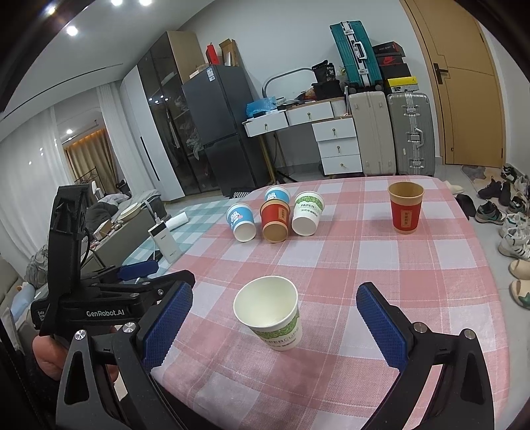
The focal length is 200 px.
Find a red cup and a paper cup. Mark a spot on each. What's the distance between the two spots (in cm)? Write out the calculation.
Red cup: at (275, 211), depth ≈ 45.6 cm
Paper cup: at (308, 202), depth ≈ 44.2 cm
Offset in the image plane ≈ 7.5 cm
Depth offset = 45.6 − 44.2 = 1.4 cm
Straight-line distance = √(offset in the image plane² + depth offset²) = √(7.5² + 1.4²) = 7.6 cm
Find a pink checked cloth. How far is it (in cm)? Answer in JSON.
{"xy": [330, 382], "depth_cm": 17.8}
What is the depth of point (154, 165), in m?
2.731
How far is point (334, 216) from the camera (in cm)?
47.9
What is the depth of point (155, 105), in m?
2.096
